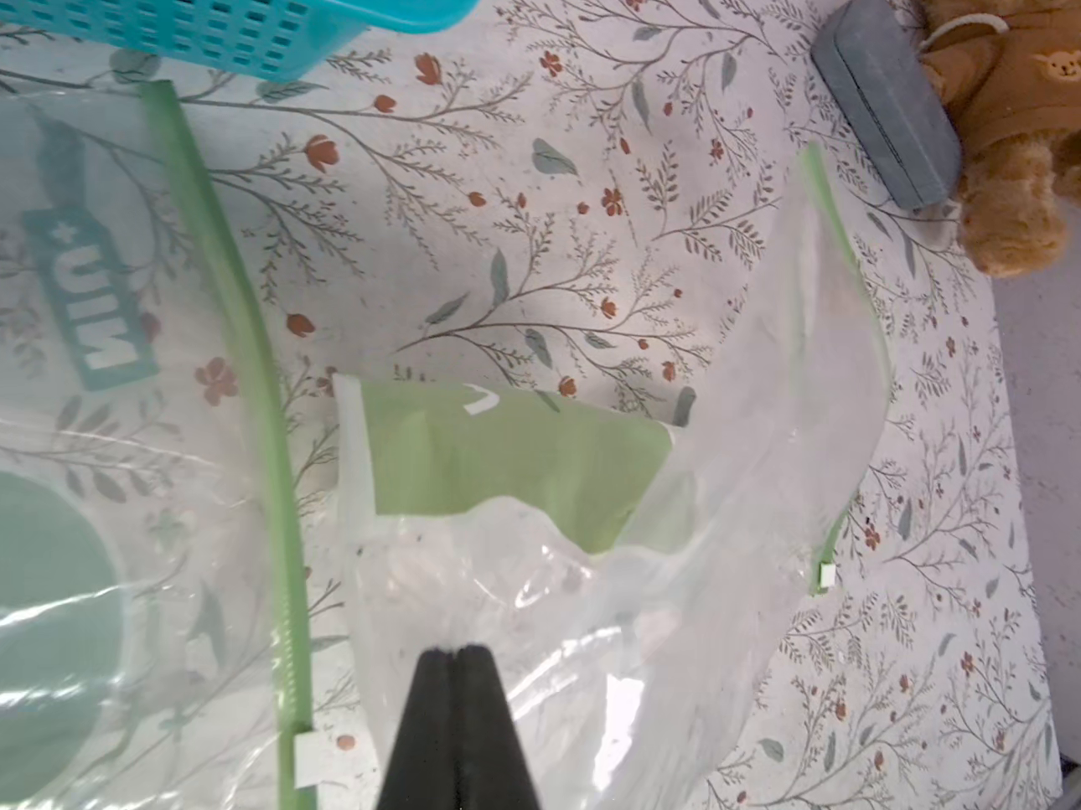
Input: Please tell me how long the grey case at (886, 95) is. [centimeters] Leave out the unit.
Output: 17.4
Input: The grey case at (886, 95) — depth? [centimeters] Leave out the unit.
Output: 41.5
